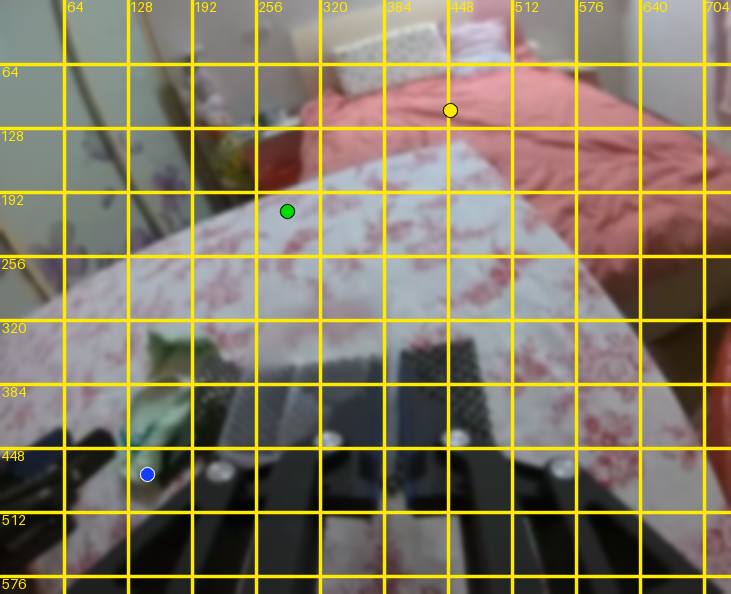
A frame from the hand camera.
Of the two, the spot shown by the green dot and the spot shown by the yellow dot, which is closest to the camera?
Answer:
the spot shown by the green dot
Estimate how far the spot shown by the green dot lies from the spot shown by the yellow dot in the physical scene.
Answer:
1.181 meters
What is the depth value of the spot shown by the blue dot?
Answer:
0.150 meters
